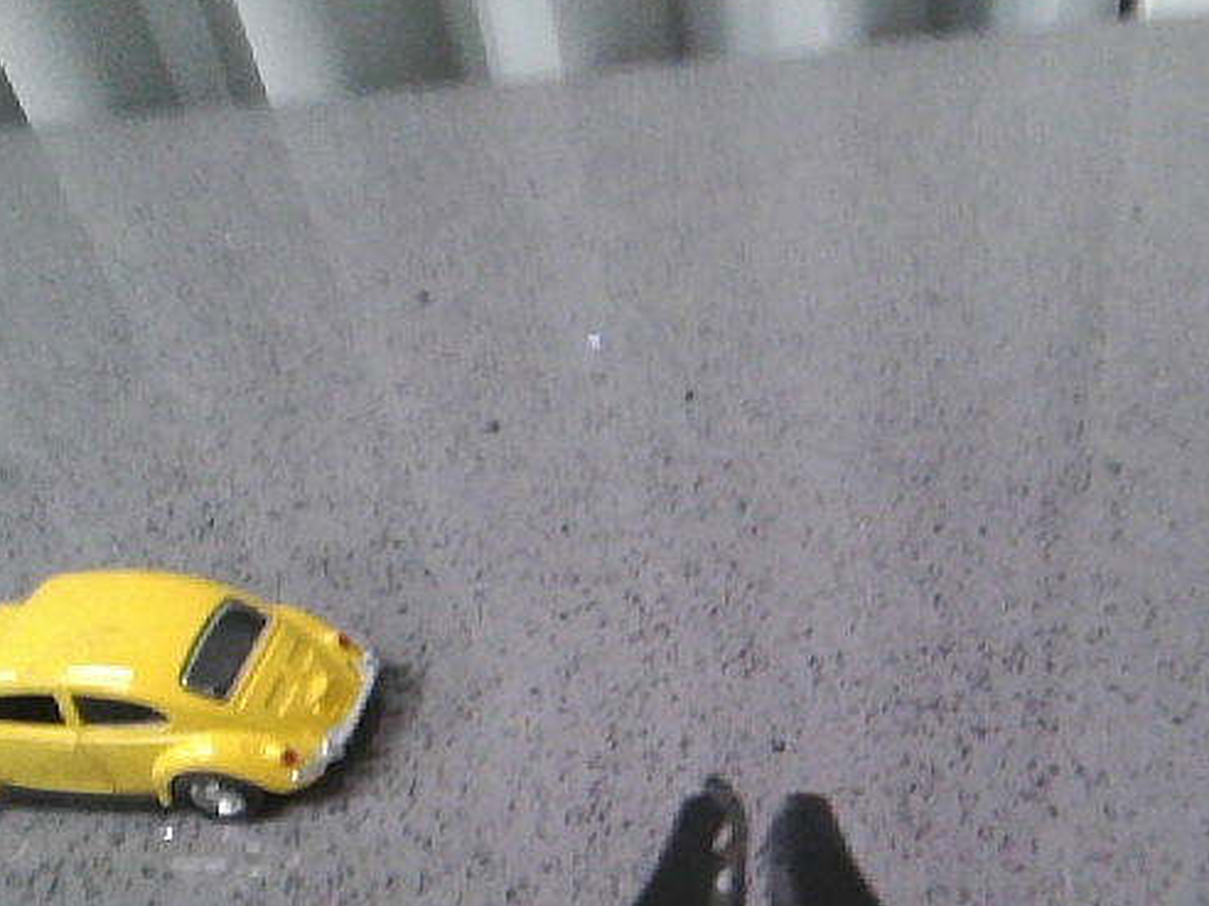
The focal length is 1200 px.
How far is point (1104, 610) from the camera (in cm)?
28.2
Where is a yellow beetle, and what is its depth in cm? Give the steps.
Position in the image: (207, 698)
Opposite edges: (156, 797), (170, 572)
Apparent span = √((170 - 156)² + (797 - 572)²) = 225 px
Real span ≈ 4.9 cm
Depth = focal length · real span / apparent span = 1200 · 4.9 / 225 = 26.1 cm
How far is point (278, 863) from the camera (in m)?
0.252
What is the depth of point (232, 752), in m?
0.250
